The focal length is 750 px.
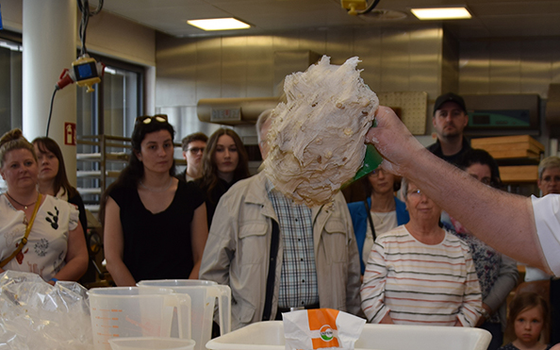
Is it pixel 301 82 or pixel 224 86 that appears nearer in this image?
pixel 301 82

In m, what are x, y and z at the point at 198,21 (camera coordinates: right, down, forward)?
(-0.77, -1.46, 7.45)

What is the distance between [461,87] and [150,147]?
5349 mm

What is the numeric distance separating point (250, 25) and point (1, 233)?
16.4 ft

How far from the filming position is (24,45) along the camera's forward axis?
5949mm

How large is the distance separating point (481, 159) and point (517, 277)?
55 cm

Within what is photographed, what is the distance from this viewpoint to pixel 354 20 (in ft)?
23.8

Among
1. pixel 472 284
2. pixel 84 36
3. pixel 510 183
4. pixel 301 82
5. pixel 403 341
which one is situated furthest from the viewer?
pixel 510 183

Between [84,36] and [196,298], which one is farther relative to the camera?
[84,36]

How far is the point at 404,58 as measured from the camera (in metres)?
7.29

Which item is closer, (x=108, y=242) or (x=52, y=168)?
(x=108, y=242)

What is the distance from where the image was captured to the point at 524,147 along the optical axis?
6.62 metres

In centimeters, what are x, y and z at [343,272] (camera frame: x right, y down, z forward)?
(25, 39, 297)

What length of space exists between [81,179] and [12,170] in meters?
4.79

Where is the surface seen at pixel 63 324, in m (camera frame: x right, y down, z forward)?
(-0.47, 0.33, 1.66)

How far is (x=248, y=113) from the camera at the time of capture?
7.57 m

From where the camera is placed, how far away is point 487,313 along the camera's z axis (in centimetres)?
300

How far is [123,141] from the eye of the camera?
21.3 feet

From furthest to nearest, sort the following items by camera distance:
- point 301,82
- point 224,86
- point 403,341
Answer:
1. point 224,86
2. point 403,341
3. point 301,82

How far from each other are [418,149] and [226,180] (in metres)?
2.38

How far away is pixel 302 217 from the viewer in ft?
9.46

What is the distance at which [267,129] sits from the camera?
1.39 metres

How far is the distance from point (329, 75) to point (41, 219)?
2.12 metres
